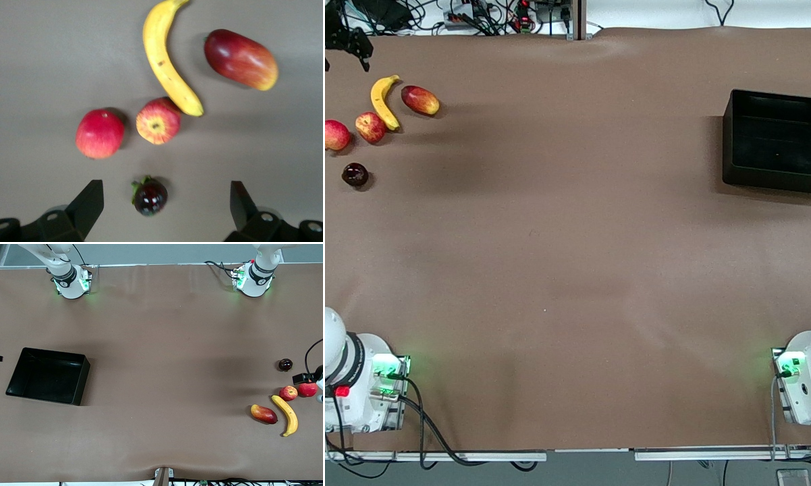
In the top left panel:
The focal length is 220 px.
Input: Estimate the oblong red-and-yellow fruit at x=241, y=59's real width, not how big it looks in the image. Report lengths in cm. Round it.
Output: That'd be about 6 cm.
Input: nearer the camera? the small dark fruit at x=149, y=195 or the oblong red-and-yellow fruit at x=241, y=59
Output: The oblong red-and-yellow fruit sits closer.
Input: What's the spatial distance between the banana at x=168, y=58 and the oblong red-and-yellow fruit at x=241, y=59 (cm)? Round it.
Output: I'd say 11 cm.
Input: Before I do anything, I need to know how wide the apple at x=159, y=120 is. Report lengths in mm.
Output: Best guess: 65 mm.
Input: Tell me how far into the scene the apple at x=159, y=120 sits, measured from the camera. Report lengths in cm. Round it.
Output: Roughly 32 cm.
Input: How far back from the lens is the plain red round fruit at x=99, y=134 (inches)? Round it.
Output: Looks like 13 in.
